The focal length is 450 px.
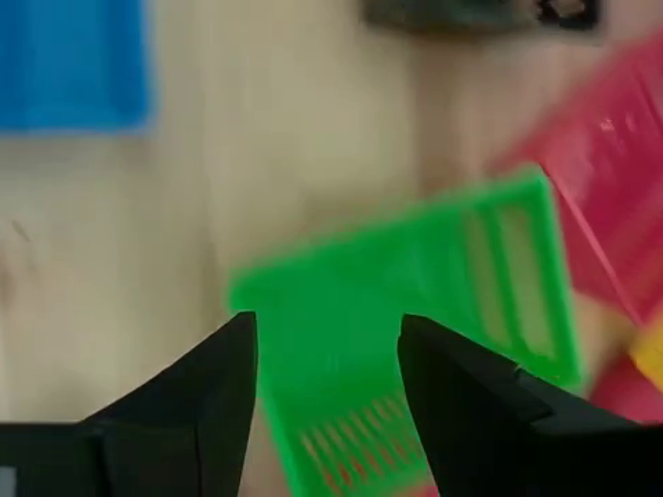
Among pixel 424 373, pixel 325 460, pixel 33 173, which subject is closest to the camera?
pixel 424 373

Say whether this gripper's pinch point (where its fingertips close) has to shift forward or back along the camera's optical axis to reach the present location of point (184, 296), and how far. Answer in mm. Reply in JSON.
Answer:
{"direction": "forward", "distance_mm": 104}

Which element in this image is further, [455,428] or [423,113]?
[423,113]

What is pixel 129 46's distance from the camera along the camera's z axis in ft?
0.617

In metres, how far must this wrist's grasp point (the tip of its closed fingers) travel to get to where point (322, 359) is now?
0.122

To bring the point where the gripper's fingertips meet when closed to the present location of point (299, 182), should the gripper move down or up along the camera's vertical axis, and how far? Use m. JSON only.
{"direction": "up", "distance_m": 0.053}

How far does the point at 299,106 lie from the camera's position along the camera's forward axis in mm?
227

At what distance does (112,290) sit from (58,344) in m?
0.033

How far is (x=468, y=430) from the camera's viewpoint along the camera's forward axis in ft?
0.248

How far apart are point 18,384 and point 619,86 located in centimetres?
36.3

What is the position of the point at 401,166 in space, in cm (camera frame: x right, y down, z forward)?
(3.8, -4.6, 25.4)

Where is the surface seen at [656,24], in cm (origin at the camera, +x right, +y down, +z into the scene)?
(21.7, -15.1, 31.9)

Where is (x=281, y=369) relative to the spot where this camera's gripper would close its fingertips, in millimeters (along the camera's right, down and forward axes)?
(-26, 40, 108)

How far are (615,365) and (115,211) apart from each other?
0.317 m

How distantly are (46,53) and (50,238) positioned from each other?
0.078 meters

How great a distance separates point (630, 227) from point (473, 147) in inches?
4.39

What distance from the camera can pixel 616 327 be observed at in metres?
0.315

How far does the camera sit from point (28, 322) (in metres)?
0.184

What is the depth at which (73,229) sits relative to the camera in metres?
0.188

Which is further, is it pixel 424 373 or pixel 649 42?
pixel 649 42

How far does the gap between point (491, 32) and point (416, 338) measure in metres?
0.218

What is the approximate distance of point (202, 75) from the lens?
0.677 feet

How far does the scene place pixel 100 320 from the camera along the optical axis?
19.7 centimetres

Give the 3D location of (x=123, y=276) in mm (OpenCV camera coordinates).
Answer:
(-97, 13, 199)

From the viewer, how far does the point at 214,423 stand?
6.4 centimetres

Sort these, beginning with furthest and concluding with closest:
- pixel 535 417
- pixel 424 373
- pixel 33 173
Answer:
pixel 33 173 > pixel 424 373 > pixel 535 417
